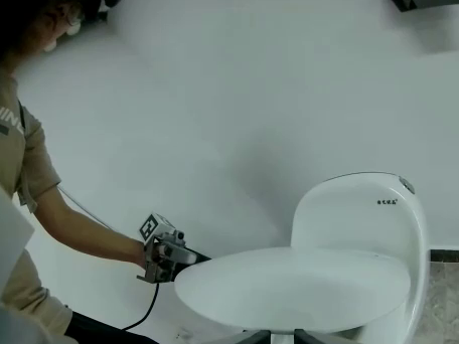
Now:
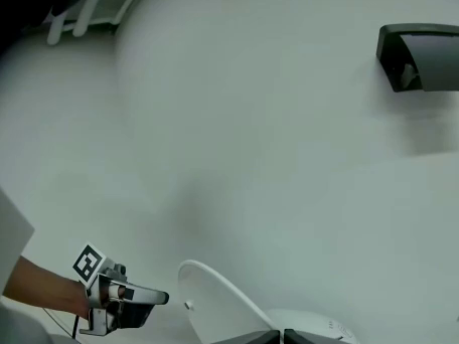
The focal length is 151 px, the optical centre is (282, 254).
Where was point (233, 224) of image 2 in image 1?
[292, 122]
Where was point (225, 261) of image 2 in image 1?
[284, 162]
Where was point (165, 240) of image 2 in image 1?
[223, 161]
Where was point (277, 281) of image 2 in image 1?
[333, 169]
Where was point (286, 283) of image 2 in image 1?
[342, 169]
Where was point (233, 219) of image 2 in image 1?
[292, 118]
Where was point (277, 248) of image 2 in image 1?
[333, 135]
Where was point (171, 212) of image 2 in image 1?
[228, 132]
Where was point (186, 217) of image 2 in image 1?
[245, 131]
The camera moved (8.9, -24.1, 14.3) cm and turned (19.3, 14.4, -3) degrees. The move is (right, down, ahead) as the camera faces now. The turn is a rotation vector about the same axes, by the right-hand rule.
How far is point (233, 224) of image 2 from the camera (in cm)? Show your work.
Same point in image 1: (292, 122)
Lens distortion: too large to triangulate
Depth ≈ 50.9 cm
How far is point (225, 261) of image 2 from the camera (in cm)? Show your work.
Same point in image 1: (284, 162)
Lens distortion: too large to triangulate
Depth ≈ 63.8 cm
